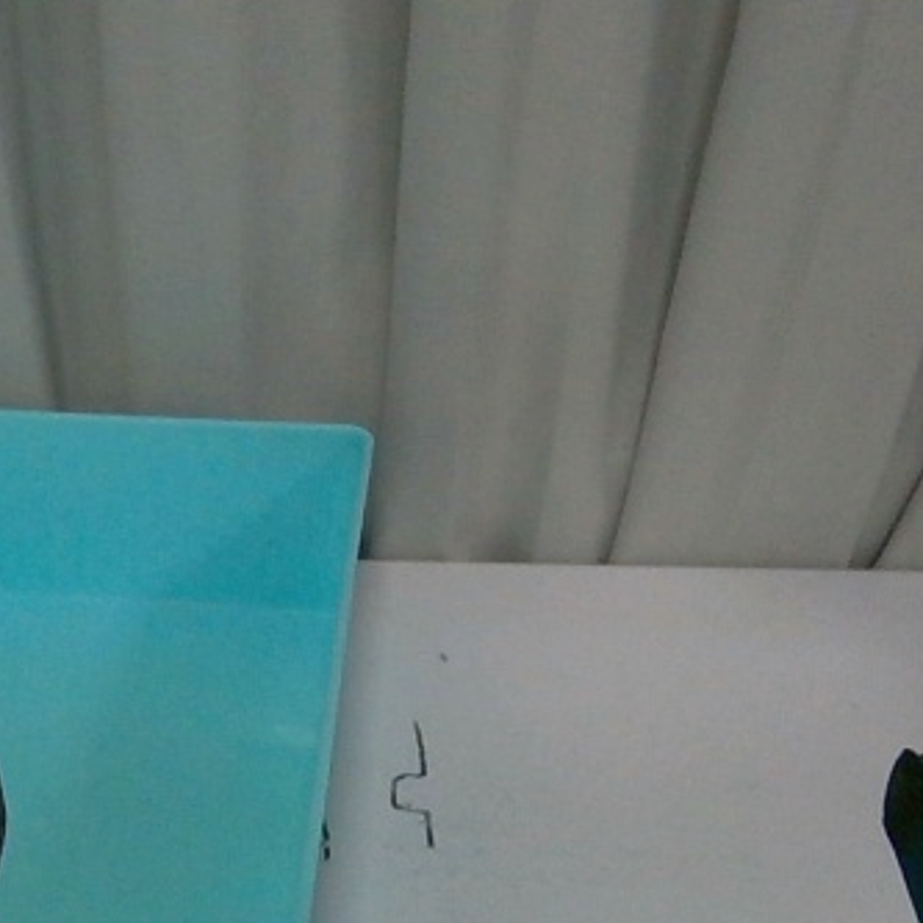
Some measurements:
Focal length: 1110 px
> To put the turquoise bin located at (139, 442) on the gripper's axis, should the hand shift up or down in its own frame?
down
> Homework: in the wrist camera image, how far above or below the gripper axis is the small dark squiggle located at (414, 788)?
down 24.8 centimeters
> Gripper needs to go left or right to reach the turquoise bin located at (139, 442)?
left
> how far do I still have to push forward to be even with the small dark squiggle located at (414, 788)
26.0 centimeters
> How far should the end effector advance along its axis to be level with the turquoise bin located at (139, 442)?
38.2 centimeters
